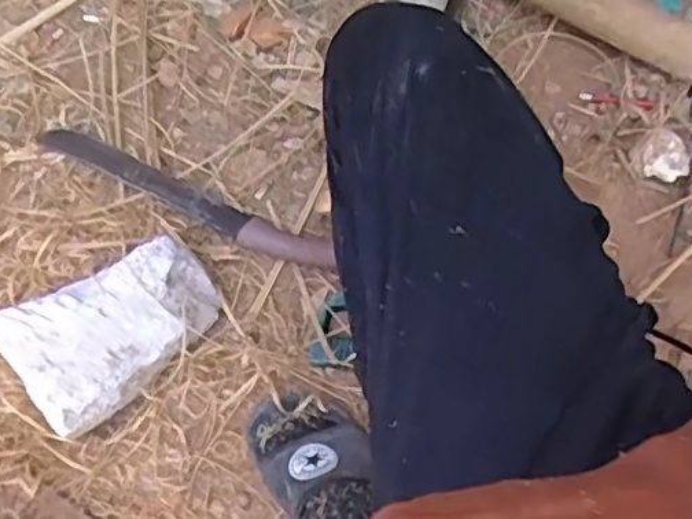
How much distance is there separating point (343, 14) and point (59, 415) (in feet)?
1.966

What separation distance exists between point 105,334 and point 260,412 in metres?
0.167

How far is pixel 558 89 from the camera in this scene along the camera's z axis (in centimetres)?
92.4

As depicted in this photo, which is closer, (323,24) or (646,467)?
(646,467)

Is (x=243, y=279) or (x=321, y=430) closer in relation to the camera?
(x=321, y=430)

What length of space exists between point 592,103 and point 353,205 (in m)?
0.512

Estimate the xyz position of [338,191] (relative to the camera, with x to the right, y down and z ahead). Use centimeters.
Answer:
(-0.5, -4.9, 54.8)

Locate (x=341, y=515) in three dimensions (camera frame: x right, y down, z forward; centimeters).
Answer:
(-0.4, 20.6, 61.4)

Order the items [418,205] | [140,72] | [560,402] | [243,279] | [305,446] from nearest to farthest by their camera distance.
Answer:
[560,402]
[418,205]
[305,446]
[243,279]
[140,72]

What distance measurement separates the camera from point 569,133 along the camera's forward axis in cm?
89.3

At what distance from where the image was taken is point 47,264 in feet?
2.709

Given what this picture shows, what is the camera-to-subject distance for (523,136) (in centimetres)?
51.5

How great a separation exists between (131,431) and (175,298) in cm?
14.2

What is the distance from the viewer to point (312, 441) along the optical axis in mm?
704

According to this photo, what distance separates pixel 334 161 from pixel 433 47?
103mm

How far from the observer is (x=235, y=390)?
0.778 meters

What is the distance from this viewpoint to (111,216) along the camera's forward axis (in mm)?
857

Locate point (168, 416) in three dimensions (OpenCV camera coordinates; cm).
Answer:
(-17.8, 15.7, 76.3)

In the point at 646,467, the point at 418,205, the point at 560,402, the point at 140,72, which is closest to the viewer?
the point at 646,467

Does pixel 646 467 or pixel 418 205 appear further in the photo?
pixel 418 205

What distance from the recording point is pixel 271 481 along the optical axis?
69.1 cm

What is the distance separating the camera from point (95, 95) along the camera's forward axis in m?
0.934

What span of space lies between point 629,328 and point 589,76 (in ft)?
1.788
